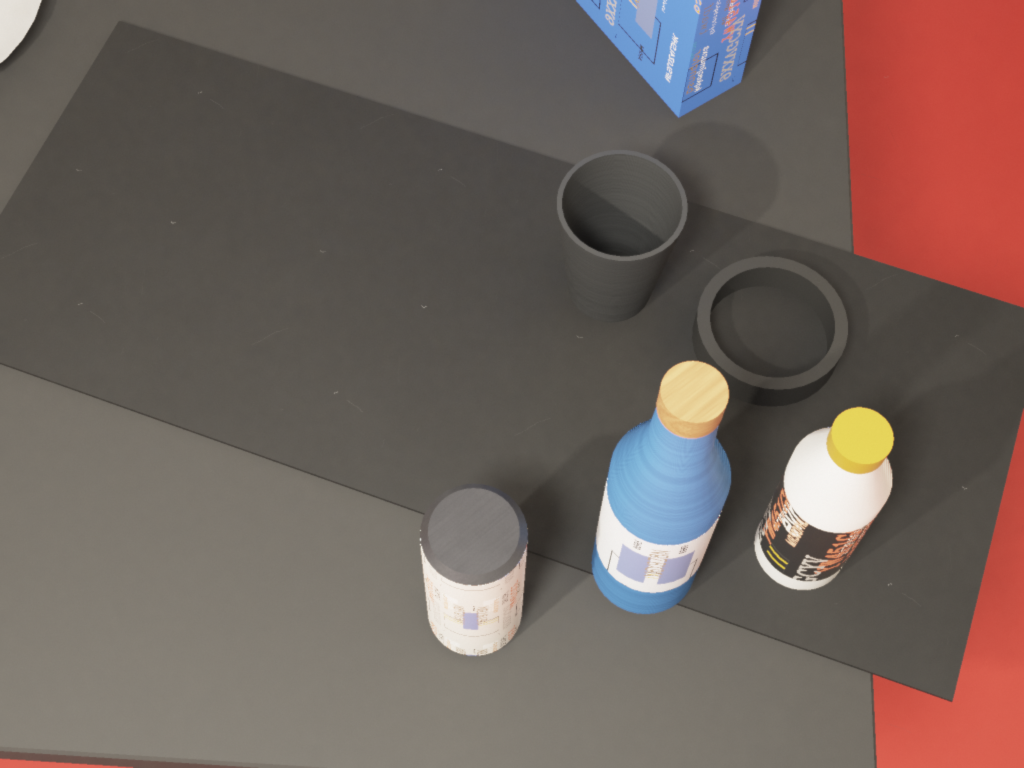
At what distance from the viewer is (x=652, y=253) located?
848 mm

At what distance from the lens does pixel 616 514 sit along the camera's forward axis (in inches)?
29.62

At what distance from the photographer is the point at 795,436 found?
2.966 feet

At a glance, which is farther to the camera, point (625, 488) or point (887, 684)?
point (887, 684)

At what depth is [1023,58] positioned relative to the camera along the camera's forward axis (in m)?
1.803

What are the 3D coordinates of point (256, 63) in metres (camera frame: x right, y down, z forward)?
(-0.174, -0.218, 1.021)

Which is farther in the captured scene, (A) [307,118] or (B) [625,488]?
(A) [307,118]

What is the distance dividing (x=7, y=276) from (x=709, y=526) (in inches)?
18.82

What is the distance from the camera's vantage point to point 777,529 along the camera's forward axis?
0.817 meters

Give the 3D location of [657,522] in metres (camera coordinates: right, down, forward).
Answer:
(0.070, 0.067, 0.728)

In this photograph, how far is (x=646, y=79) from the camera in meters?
1.018

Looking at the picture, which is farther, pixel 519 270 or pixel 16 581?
pixel 519 270

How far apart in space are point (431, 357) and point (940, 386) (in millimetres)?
313

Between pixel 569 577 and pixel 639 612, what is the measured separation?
4.5cm

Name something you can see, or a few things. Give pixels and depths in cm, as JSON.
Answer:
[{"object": "can", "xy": [474, 567], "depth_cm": 72.7}]

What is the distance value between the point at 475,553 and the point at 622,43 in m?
0.438

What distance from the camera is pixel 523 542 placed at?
2.413 ft

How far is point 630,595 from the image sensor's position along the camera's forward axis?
830 millimetres
